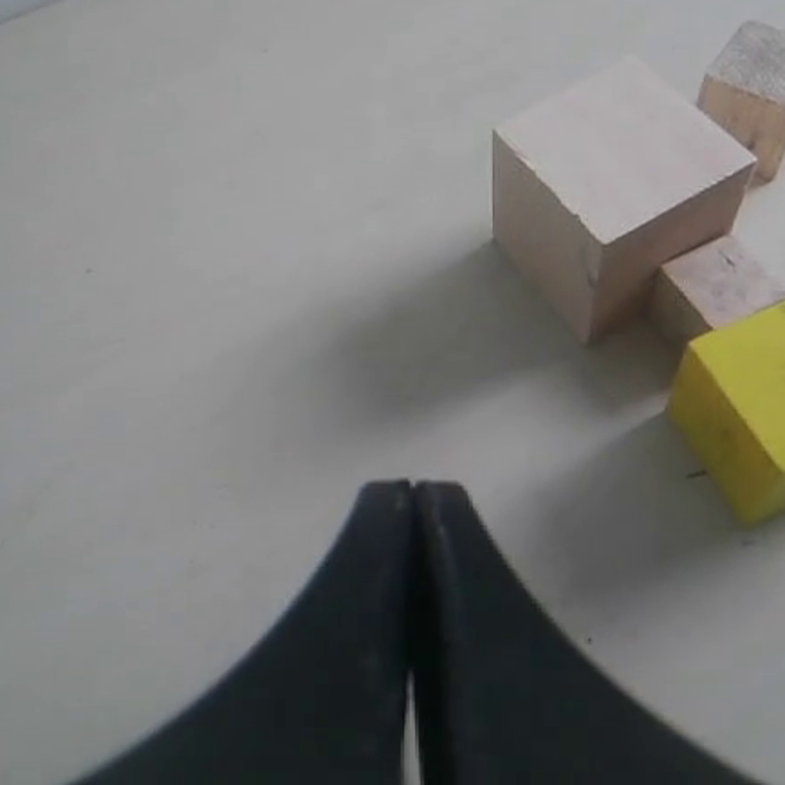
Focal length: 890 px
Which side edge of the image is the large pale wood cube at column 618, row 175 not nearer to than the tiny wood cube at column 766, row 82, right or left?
Right

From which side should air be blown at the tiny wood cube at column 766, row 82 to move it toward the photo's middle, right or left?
Right

